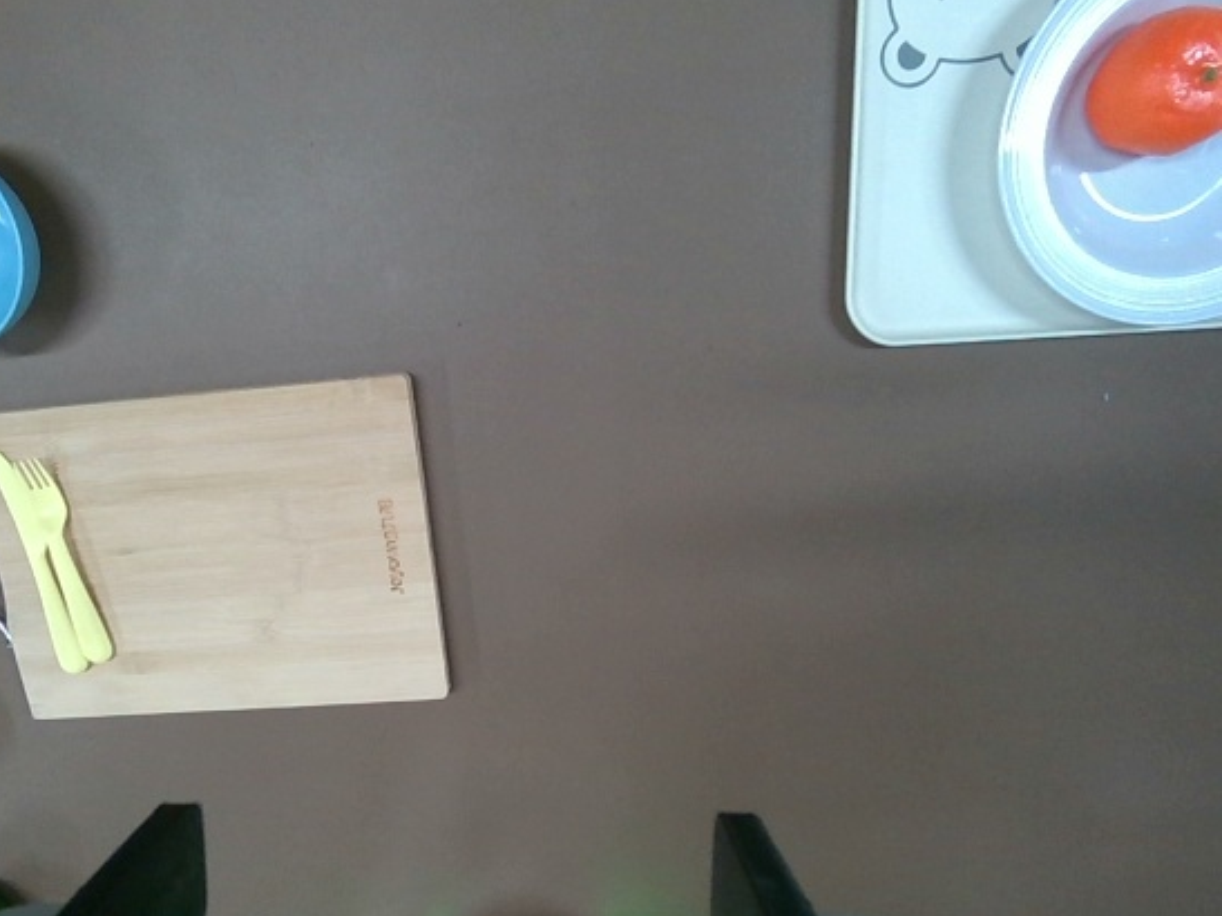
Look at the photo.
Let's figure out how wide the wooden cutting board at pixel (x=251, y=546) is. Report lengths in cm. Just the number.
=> 32.1
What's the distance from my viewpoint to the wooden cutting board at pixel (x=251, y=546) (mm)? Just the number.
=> 619
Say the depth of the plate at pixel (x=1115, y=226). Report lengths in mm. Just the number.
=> 537
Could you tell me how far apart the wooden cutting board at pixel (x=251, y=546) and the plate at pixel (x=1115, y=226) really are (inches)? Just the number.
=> 23.8
